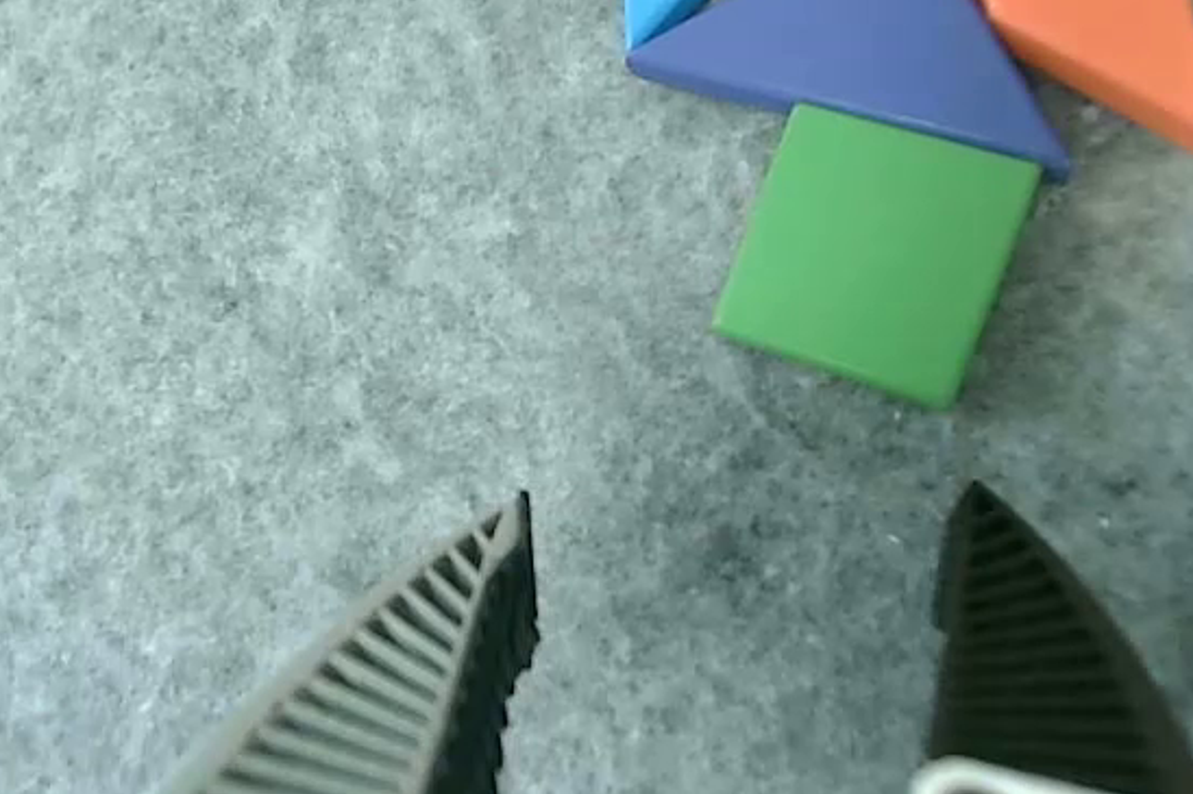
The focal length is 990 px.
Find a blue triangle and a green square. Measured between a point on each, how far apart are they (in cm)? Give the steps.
Blue triangle: at (869, 29), depth: about 12.6 cm
Green square: at (878, 242), depth: about 12.3 cm
Gap in the image plane: about 2.7 cm
Depth gap = 12.6 - 12.3 = 0.3 cm
Total distance = sqrt(gap in the image plane^2 + depth gap^2) = sqrt(2.7^2 + 0.3^2) = 2.7 cm
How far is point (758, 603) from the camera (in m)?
0.130
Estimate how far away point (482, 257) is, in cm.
15.2
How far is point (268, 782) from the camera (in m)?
0.083
